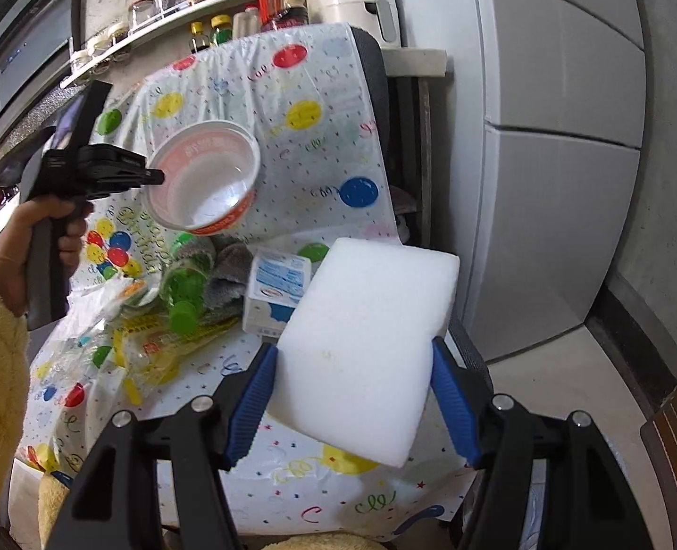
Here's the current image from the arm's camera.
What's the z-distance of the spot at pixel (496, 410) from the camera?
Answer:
Approximately 6.6 cm
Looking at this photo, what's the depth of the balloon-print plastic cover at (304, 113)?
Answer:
Approximately 35.5 cm
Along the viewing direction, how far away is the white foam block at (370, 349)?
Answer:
Approximately 11.3 cm
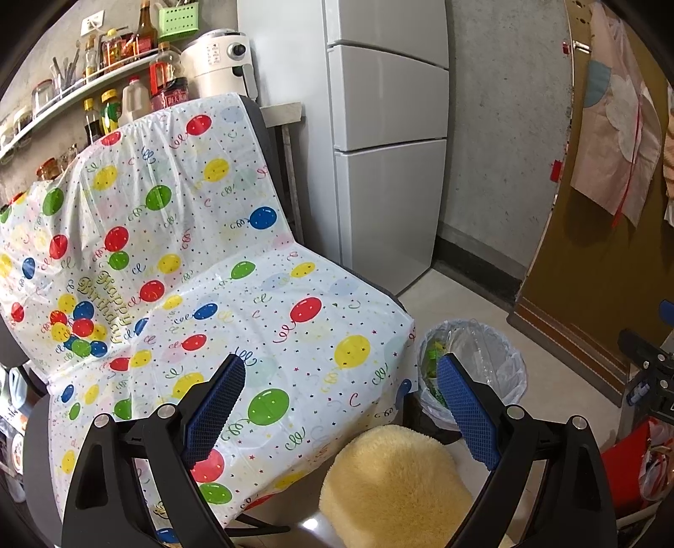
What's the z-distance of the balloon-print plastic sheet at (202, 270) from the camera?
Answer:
Approximately 45.7 cm
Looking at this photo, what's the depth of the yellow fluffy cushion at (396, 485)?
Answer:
Approximately 19.2 cm
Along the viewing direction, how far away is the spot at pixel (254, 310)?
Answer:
Approximately 38.7 cm
